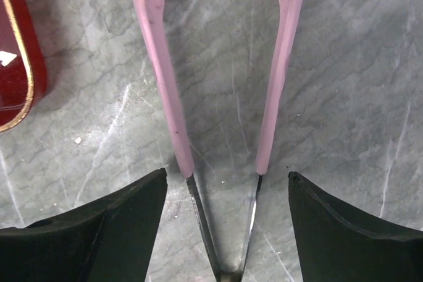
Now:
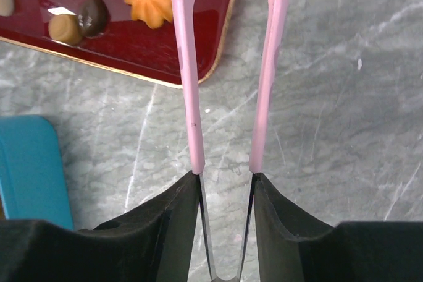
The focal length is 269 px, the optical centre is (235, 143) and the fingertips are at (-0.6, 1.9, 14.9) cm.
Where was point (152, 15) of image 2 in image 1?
out of view
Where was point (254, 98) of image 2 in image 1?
[130, 98]
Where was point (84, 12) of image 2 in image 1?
out of view
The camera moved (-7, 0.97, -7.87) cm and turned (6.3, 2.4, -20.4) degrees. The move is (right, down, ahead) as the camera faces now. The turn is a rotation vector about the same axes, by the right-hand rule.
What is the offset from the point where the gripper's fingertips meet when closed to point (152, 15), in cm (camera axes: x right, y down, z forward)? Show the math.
In image 1: out of view, so can't triangulate
Estimated depth ~ 20.8 cm
Right of the camera = (x - centre x) * depth / focal length = (152 - 235) * 20.8 / 269 = -6.4 cm
Down from the camera = (y - centre y) * depth / focal length = (15 - 143) * 20.8 / 269 = -9.9 cm
Offset = (right, down, depth) - fingertips = (-6.4, -9.9, 20.8) - (-0.6, 1.9, 14.9) = (-5.8, -11.8, 5.9) cm
Would the fingertips close on that exact spot? no
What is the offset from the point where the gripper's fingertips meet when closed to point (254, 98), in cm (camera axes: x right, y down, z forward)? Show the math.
In image 1: (130, 98)
Lens distortion: small
Corrected for the turn = (130, 98) rotated by (-6.3, -2.4, 20.4) degrees = (136, 91)
Parallax in x = 136 - 254 = -118 px
Pixels from centre = 136 - 235 = -99 px
Depth = (focal length * move right - pixels from centre * move ahead) / parallax = (269 * (-7) - (-99) * (-7.87)) / (-118) = (-1883 - 779.13) / (-118) = -2662.13 / (-118) = 22.6 cm
Right of the camera = (x - centre x) * depth / focal length = (254 - 235) * 22.6 / 269 = 1.6 cm
Down from the camera = (y - centre y) * depth / focal length = (98 - 143) * 22.6 / 269 = -3.8 cm
Offset = (right, down, depth) - fingertips = (1.6, -3.8, 22.6) - (-0.6, 1.9, 14.9) = (2.2, -5.7, 7.7) cm
Would the fingertips close on that exact spot? no
